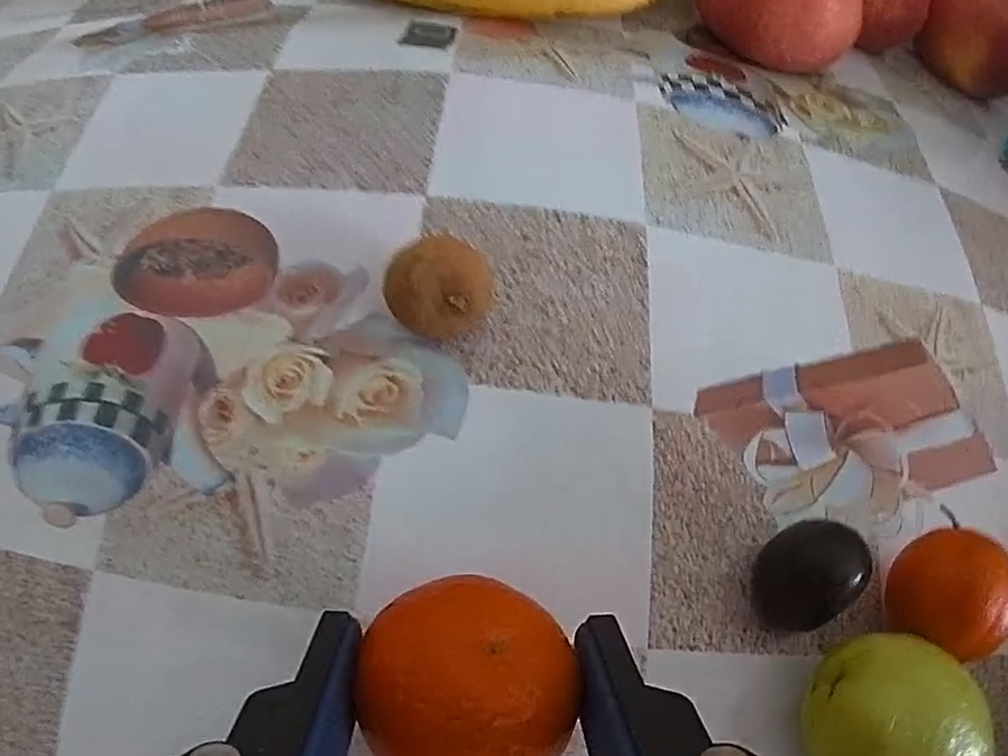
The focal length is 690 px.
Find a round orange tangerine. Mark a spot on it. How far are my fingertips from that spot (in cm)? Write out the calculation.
Where the fingertips would meet: at (458, 628), depth ≈ 13.1 cm
Round orange tangerine: at (469, 686), depth ≈ 10.7 cm
Ahead = object depth - fingertip depth = 10.7 - 13.1 = -2.4 cm
Right of the fingertips ≈ 0.2 cm
Down from the fingertips ≈ 0.4 cm
Distance = sqrt(ahead^2 + right^2 + down^2) = sqrt((-2.4)^2 + 0.2^2 + 0.4^2) = 2.4 cm
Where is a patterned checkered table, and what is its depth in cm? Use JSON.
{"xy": [539, 288], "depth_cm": 18.5}
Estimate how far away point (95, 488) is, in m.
0.158
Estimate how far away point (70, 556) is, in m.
0.150
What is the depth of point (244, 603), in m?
0.148
